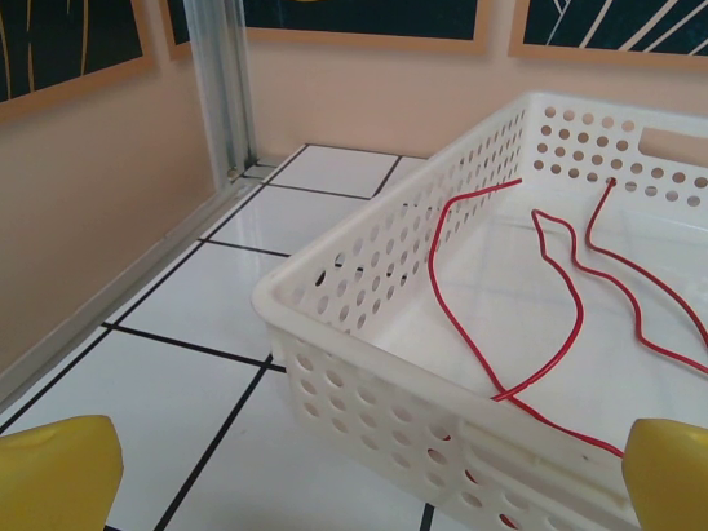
point 74,56 camera distance: 35.0 cm
deeper object, point 362,411 vs point 339,189: point 339,189
point 83,529 observed depth: 8.6 cm
larger camera distance point 415,92 or point 685,231: point 415,92
point 399,38 depth value: 45.0 cm
